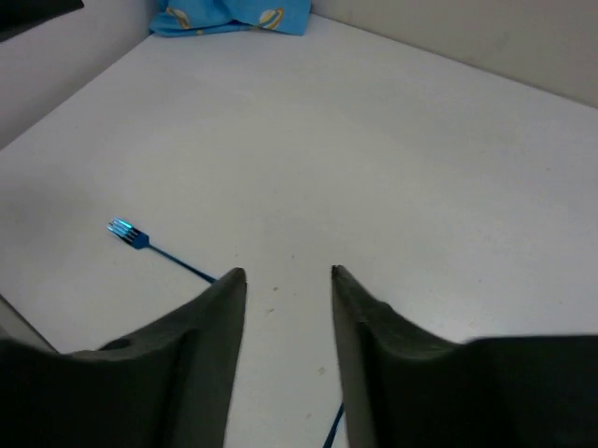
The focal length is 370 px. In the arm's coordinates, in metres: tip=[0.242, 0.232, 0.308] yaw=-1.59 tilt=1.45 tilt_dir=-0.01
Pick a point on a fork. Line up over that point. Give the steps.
Fork: at (139, 241)
Where the gripper would land: (322, 390)
Offset right in the image ≈ -0.237 m
Offset up in the image ≈ 0.185 m
Image right, in the arm's axes = (cos(yaw), sin(yaw)) = (cos(-1.59), sin(-1.59)) = (-0.019, -1.000)
Image up, in the arm's axes = (-sin(yaw), cos(yaw)) = (1.000, -0.019)
Move = offset right · image right + offset up · image up = -0.237 · (-0.019, -1.000) + 0.185 · (1.000, -0.019) = (0.190, 0.233) m
Target = tip + move = (0.242, 0.232) + (0.190, 0.233) = (0.432, 0.465) m
Distance to move = √(0.190² + 0.233²) = 0.301 m
Lined up already (within 0.02 m)? 0.301 ≥ 0.02, so no
